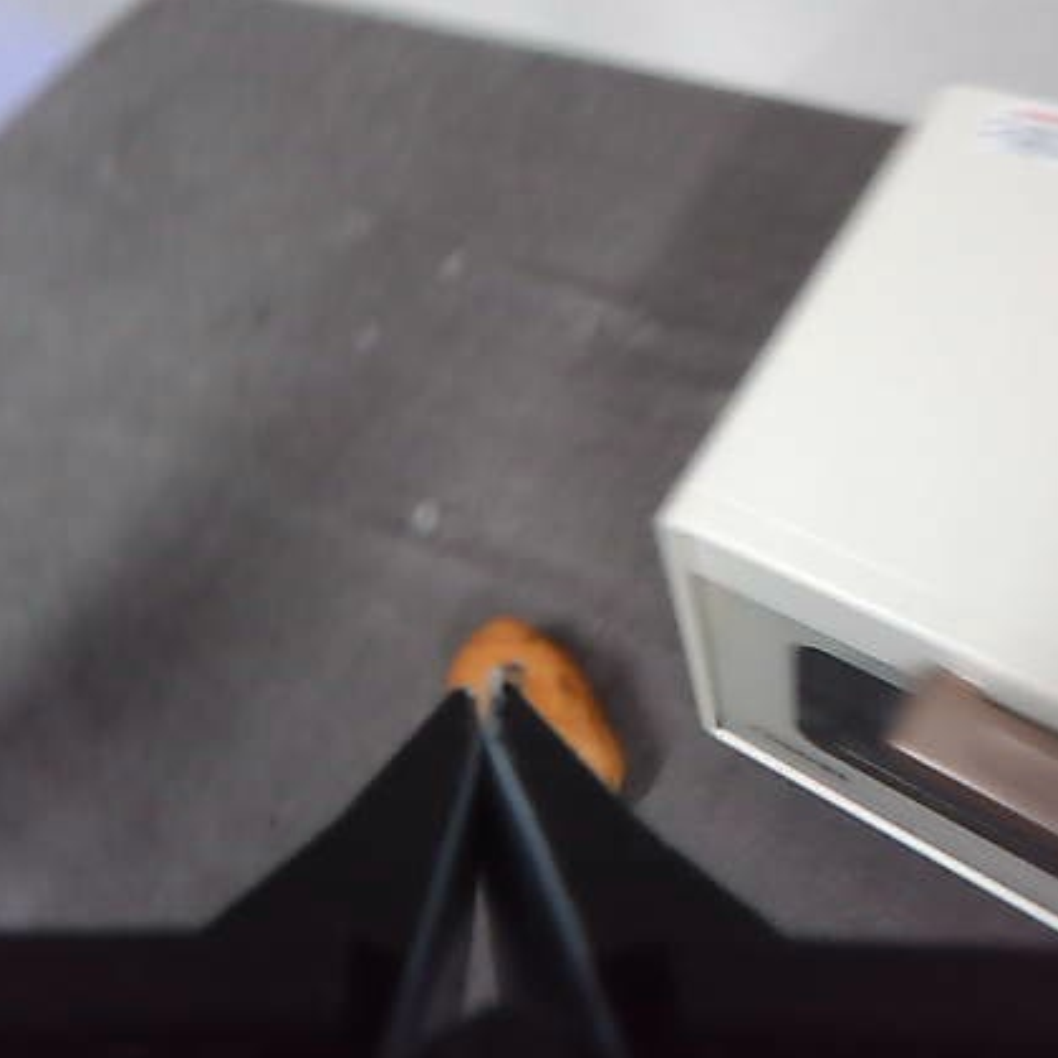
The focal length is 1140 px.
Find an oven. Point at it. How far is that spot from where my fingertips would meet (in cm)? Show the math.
Where the fingertips would meet: pixel (491, 713), depth ~ 13.4 cm
Oven: pixel (1003, 448), depth ~ 32.1 cm
Ahead = object depth - fingertip depth = 32.1 - 13.4 = 18.7 cm
Right of the fingertips ~ 14.3 cm
Down from the fingertips ~ -3.9 cm
Total distance = sqrt(ahead**2 + right**2 + down**2) = sqrt(18.7**2 + 14.3**2 + (-3.9)**2) = 23.9 cm
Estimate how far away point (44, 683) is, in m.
0.585
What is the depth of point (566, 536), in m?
0.570
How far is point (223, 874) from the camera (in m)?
0.511
